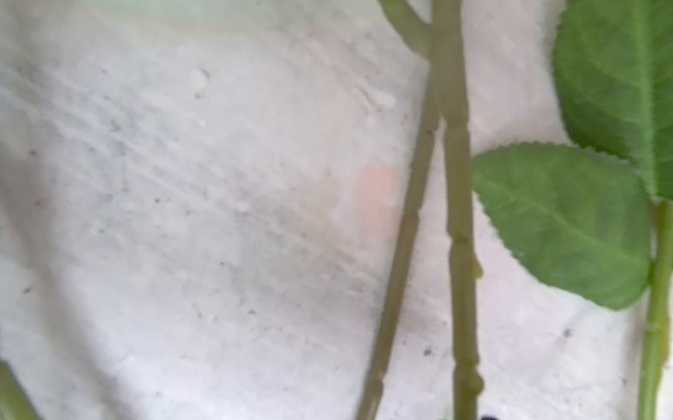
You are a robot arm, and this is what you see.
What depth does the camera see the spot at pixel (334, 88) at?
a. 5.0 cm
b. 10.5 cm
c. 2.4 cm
b.

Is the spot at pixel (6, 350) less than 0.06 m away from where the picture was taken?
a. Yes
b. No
b.

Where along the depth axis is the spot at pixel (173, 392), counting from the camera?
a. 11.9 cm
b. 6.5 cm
a.

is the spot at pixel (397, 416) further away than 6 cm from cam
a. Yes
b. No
a.

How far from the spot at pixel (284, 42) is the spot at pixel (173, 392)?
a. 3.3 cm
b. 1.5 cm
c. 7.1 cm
c.

